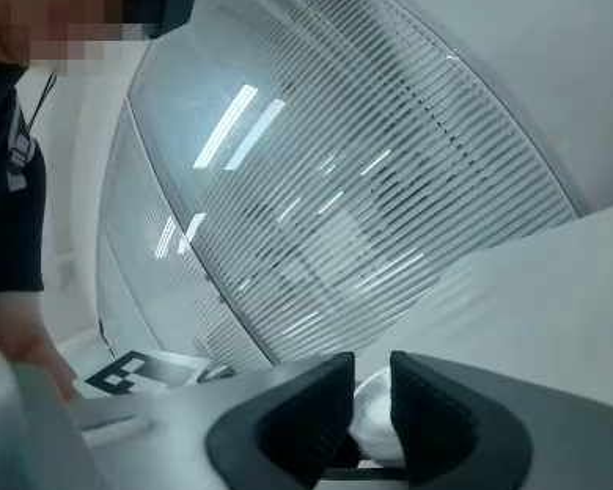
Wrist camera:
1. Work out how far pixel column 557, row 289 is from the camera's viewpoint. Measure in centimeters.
Approximately 15.6cm.
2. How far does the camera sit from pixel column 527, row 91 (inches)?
Approximately 12.2in.
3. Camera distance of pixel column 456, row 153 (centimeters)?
Approximately 44.7cm.
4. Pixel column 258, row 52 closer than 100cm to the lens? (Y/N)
Y.
